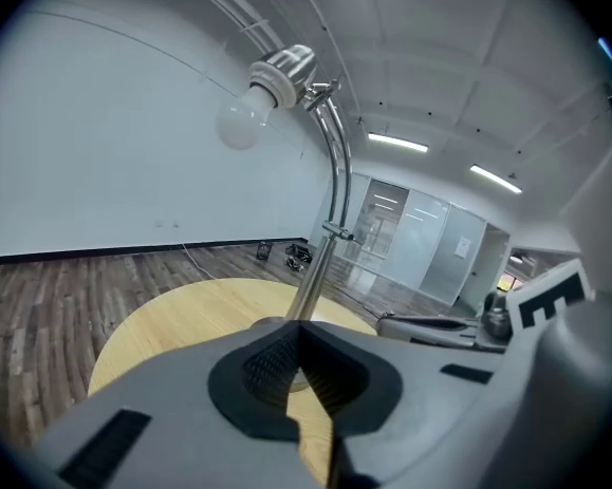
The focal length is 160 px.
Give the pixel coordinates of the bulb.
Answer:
(239, 121)

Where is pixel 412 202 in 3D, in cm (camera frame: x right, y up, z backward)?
(278.7, 108.7, -366.5)

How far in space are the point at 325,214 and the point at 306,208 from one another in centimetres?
67.5

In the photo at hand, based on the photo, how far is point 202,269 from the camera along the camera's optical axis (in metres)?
1.612

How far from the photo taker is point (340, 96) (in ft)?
9.127

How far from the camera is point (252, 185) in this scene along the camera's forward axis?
2531mm

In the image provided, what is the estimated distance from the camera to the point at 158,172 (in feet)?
4.119

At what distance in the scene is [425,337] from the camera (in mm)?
113

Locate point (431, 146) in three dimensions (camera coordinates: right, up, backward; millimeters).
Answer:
(3275, 2506, -3114)

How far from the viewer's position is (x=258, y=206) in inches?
112.00

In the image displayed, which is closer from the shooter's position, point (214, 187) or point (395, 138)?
point (214, 187)

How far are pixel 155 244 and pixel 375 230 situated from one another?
457.1 cm

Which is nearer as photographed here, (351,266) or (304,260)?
(304,260)

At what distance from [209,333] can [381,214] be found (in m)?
4.479

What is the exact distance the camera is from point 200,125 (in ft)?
4.648

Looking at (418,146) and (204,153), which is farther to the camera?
(418,146)

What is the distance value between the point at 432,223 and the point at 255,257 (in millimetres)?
4264

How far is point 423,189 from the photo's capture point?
138.07 inches
